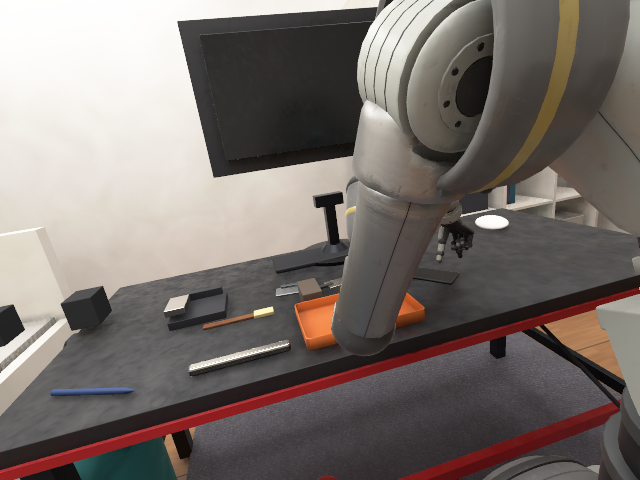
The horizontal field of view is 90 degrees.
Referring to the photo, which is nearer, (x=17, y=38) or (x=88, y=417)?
(x=88, y=417)

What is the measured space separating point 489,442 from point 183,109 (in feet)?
8.42

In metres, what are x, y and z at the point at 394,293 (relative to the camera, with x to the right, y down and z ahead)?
(0.085, 0.061, 0.363)

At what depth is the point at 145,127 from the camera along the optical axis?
225.7cm

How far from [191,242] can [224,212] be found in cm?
35.3

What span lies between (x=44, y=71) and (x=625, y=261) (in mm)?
3051

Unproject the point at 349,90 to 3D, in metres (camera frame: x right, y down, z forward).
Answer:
(0.093, -0.469, 1.001)

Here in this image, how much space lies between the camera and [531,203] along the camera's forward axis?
225.4 cm

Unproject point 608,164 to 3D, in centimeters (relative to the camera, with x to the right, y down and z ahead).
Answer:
(23.2, -6.1, 25.7)

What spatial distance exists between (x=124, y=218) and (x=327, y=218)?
1.94 m

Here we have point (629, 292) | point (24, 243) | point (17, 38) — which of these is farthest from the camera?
point (17, 38)

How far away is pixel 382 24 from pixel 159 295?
3.361 feet

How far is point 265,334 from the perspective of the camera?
0.72m

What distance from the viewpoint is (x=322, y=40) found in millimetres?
948

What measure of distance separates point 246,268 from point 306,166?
5.244 ft

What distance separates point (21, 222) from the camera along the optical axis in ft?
7.32

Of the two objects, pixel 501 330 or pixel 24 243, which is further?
pixel 24 243

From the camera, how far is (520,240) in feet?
3.40

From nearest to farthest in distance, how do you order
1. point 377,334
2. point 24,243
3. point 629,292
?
1. point 377,334
2. point 629,292
3. point 24,243

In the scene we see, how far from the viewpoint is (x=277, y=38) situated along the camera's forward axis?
0.92 meters

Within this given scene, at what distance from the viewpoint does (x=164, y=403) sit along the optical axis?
1.815 ft

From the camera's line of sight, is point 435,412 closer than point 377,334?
No

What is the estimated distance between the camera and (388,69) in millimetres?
224
